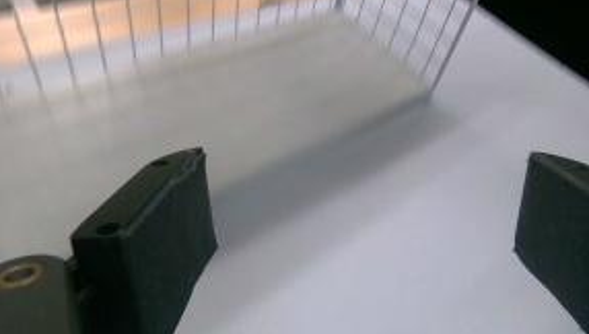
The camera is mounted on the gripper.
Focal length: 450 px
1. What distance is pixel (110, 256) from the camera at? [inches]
about 2.8in
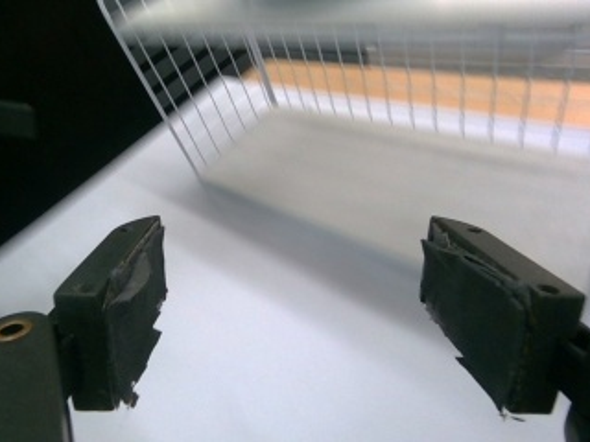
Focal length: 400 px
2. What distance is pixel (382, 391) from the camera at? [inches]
about 10.9in
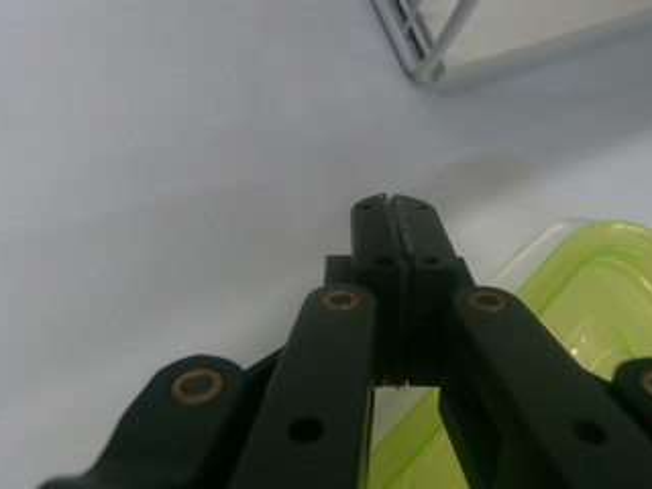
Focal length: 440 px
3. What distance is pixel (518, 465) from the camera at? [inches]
about 2.1in
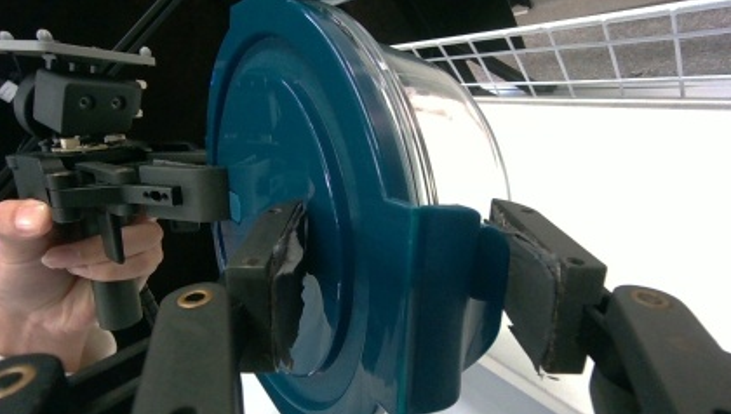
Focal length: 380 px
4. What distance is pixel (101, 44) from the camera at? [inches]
about 37.0in
